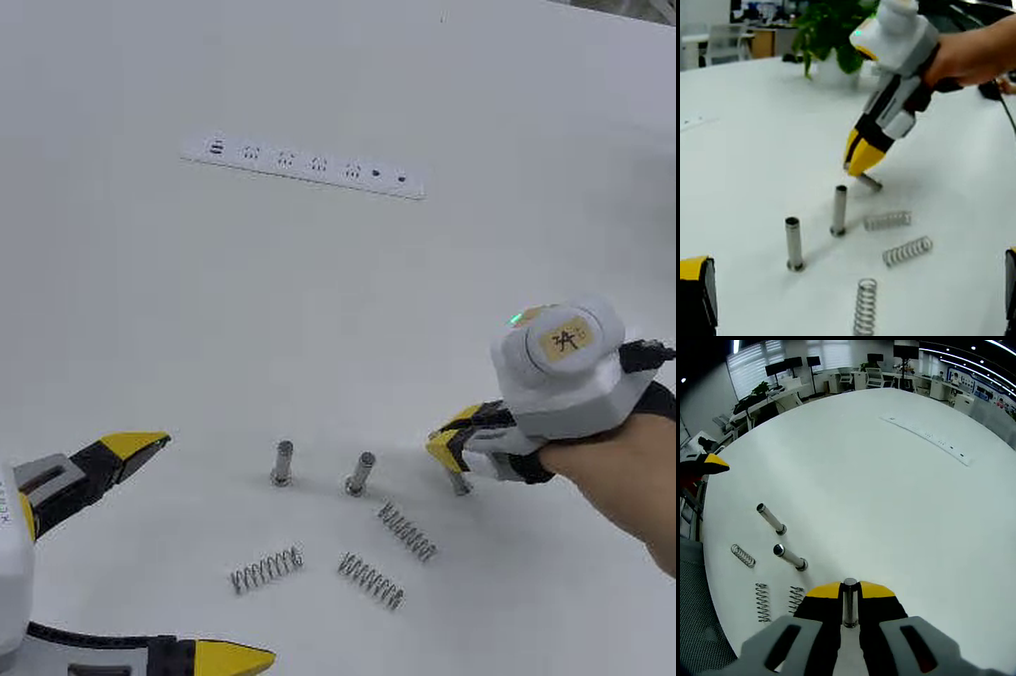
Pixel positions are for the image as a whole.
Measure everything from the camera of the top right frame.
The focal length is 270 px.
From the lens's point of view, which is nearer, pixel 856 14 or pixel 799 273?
pixel 799 273

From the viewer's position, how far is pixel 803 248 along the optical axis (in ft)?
0.843

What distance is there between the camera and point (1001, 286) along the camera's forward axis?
0.217m

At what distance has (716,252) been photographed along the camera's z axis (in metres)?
0.232

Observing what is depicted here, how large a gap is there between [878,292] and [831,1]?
2.443 feet

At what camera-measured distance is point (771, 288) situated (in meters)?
0.209

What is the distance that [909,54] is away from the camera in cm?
23.6

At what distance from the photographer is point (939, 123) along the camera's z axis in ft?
1.969

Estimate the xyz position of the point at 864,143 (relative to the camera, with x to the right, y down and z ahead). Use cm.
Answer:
(1.8, -2.7, 28.7)

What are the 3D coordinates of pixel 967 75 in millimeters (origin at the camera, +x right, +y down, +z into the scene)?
(131, -98, 255)

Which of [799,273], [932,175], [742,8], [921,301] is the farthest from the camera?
[742,8]

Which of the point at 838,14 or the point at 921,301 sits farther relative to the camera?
the point at 838,14

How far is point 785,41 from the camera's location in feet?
13.786

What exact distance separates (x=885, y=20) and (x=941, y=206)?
0.775ft

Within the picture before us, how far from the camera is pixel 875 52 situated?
9.78 inches

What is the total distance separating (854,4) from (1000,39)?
0.555 m

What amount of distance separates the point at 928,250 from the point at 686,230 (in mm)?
260
